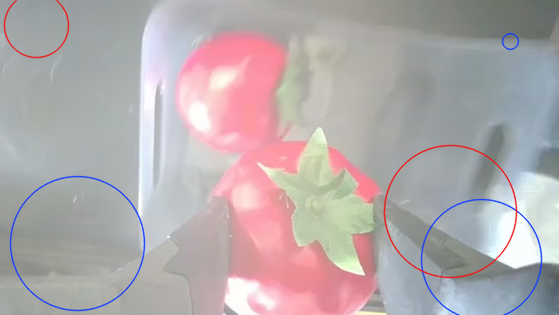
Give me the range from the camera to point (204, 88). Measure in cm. 16 cm
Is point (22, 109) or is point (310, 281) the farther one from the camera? Point (22, 109)
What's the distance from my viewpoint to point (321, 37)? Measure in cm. 22 cm
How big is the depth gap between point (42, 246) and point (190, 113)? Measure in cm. 7 cm
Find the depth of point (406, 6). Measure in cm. 22 cm
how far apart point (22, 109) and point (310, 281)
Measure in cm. 22 cm
